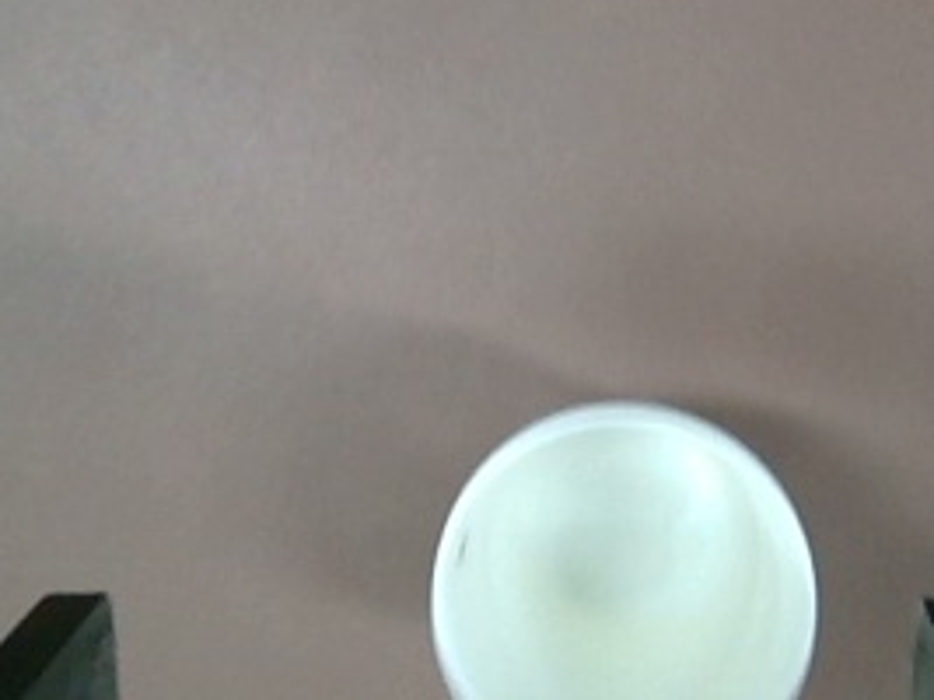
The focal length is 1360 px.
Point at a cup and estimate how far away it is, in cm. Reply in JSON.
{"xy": [624, 596], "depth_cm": 28.5}
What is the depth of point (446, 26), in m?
0.36
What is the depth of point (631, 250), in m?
0.36
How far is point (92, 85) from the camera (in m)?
0.36
